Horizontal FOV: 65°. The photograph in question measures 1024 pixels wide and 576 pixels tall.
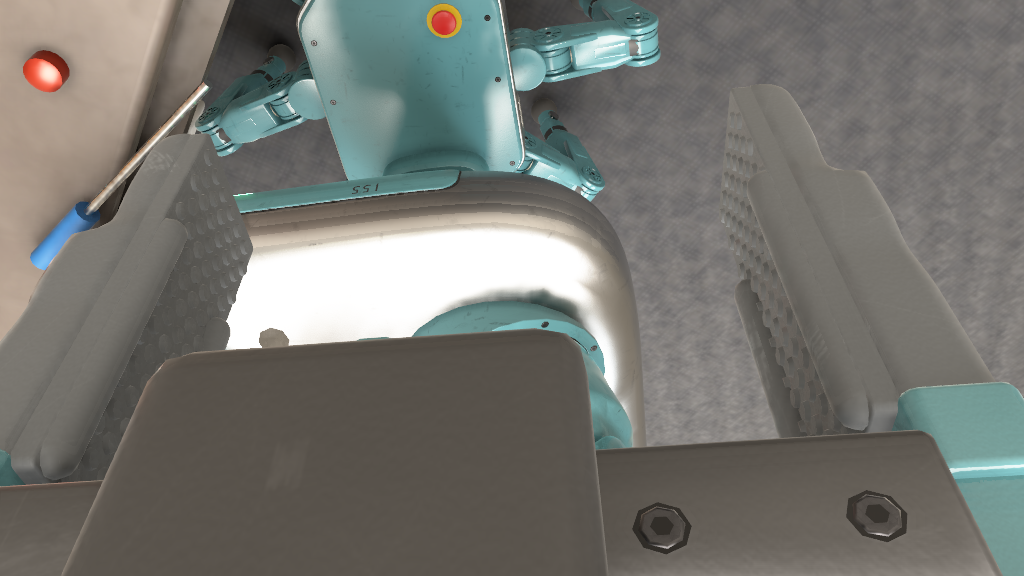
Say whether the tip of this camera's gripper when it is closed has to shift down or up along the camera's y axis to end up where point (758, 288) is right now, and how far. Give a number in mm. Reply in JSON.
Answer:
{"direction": "down", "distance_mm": 22}

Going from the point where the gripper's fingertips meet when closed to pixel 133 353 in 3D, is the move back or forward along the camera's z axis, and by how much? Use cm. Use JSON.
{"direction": "back", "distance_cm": 3.9}

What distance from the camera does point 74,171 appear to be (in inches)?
27.02

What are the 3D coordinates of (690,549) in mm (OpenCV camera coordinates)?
(15, 22, 67)

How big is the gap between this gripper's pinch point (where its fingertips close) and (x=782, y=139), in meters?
0.057

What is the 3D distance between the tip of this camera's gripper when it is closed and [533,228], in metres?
0.415

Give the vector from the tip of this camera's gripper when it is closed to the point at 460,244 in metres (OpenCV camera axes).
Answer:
(-0.029, -0.008, 0.413)

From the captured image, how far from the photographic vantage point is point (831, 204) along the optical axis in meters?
0.114

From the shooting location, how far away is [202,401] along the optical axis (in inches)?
2.13

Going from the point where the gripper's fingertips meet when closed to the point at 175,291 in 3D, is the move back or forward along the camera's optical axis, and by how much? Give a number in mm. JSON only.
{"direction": "back", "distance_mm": 26}

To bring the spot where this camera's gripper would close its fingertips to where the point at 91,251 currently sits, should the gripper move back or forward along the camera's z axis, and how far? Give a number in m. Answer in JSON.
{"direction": "back", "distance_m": 0.034}

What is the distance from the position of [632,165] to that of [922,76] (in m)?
0.531

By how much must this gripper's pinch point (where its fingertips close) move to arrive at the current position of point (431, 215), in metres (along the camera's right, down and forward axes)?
(-0.050, -0.029, 0.414)

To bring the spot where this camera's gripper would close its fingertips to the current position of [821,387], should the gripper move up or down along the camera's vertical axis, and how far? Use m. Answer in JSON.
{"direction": "down", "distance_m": 0.035}

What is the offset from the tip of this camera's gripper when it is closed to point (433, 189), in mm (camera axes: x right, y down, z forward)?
(-50, -50, 433)

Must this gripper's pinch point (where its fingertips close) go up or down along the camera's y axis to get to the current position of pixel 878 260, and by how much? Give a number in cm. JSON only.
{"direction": "down", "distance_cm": 1.9}

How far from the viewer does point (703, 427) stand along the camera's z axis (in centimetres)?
208.6

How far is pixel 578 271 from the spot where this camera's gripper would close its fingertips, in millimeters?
434

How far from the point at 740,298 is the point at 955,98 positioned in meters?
1.575

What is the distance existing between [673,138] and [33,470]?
4.923ft
